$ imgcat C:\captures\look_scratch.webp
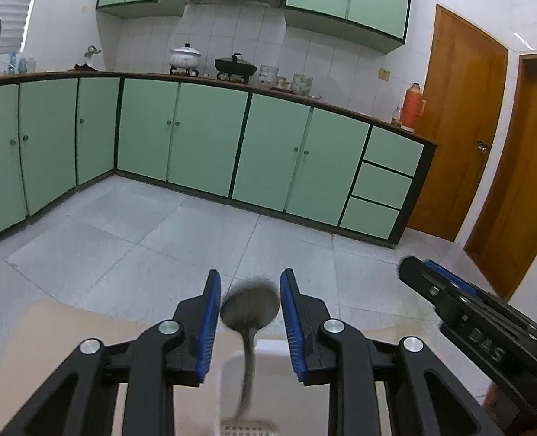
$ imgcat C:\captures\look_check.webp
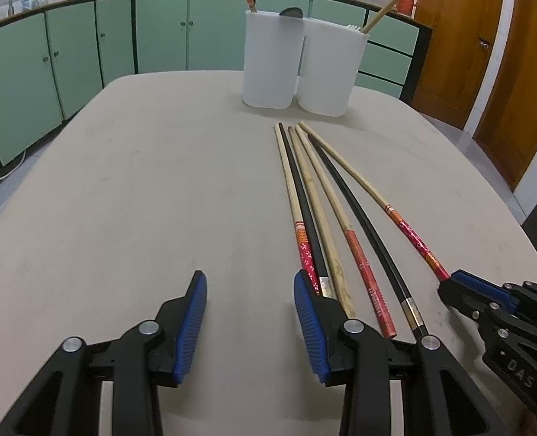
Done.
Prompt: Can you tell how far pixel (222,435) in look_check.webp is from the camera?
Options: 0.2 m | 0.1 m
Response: 0.1 m

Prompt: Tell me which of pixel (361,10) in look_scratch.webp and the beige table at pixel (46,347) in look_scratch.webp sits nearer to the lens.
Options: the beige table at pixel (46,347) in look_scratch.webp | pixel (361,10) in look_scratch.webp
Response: the beige table at pixel (46,347) in look_scratch.webp

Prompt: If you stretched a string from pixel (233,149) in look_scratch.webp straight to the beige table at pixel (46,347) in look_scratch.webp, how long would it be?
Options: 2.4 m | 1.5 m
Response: 1.5 m

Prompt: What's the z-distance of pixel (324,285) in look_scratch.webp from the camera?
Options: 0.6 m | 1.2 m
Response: 1.2 m

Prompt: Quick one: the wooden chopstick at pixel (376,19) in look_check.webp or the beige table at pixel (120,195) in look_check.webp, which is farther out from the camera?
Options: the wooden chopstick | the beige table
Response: the wooden chopstick

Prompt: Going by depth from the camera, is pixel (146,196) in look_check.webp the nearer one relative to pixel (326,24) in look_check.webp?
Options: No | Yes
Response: Yes

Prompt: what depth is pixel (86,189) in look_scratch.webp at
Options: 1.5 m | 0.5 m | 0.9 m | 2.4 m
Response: 1.5 m

